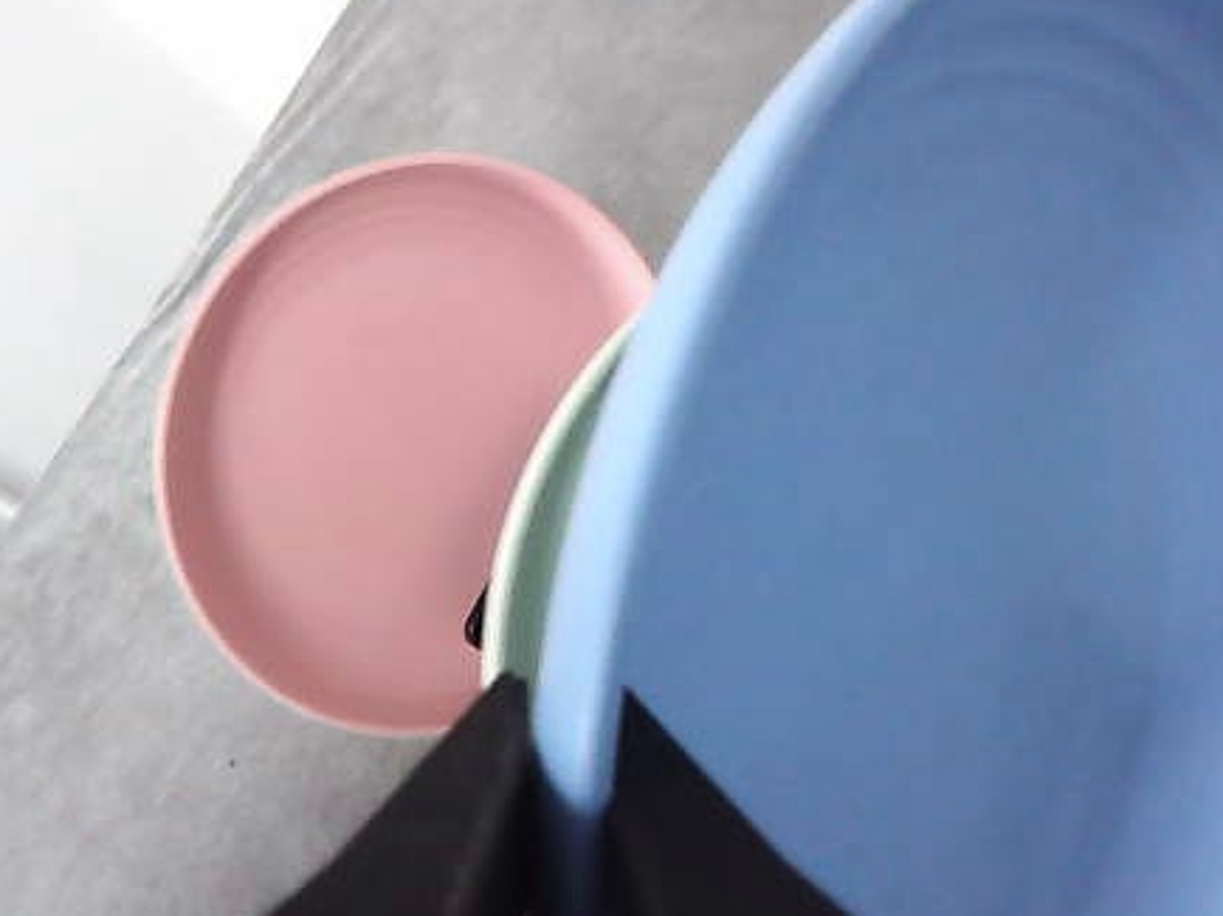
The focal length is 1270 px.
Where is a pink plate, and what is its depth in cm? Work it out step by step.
Location: (379, 350)
Opposite edges: (259, 678), (481, 160)
Size in the image = √((481 - 259)² + (678 - 160)²) = 564 px
Actual size ≈ 18.5 cm
Distance from the camera = focal length · actual size / size in the image = 1270 · 18.5 / 564 = 41.7 cm
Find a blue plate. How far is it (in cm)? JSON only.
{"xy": [998, 525], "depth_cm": 15.1}
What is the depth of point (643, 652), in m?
0.111
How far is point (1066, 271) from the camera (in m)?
0.154
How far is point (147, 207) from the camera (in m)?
1.571
